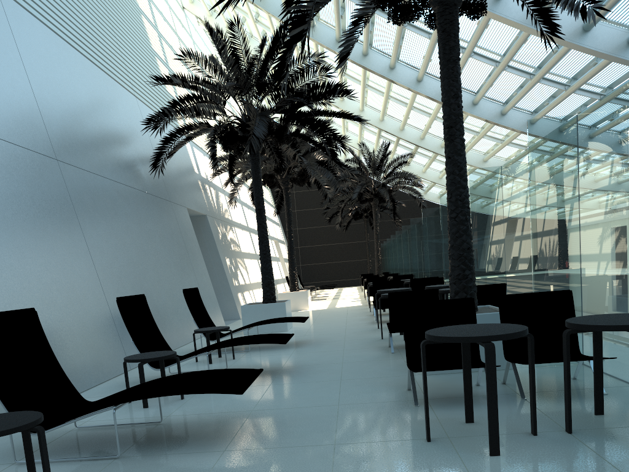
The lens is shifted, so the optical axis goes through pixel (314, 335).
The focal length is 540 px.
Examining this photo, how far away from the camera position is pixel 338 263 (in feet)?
120

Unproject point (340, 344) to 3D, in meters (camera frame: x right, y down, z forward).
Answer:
(0.44, 0.15, 9.07)

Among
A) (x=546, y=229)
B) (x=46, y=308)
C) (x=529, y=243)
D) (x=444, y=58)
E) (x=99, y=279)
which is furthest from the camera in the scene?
(x=99, y=279)

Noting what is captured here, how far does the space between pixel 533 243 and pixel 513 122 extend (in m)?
13.3

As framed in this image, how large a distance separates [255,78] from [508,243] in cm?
660

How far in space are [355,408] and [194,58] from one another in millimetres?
8466

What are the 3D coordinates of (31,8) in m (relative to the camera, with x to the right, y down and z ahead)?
(-4.52, -5.22, 8.55)

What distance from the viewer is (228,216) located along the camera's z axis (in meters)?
19.3

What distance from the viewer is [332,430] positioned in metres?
4.26

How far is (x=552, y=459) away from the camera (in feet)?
10.8

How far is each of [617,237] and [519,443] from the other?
8.29 ft

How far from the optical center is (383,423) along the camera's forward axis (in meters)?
4.32

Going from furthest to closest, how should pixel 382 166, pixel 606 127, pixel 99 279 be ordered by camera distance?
pixel 382 166 → pixel 99 279 → pixel 606 127

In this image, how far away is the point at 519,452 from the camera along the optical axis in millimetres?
3450

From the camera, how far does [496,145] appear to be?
2153cm

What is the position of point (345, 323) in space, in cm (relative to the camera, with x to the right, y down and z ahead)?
(72, -28, 1246)

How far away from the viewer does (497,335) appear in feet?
11.0

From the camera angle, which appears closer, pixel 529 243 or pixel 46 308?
pixel 46 308

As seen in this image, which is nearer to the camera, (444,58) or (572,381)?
(572,381)

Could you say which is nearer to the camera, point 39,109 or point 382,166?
point 39,109

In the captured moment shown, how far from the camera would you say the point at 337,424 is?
4.41 meters

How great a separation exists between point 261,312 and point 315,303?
963 centimetres

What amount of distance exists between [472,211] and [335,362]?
3.42 m
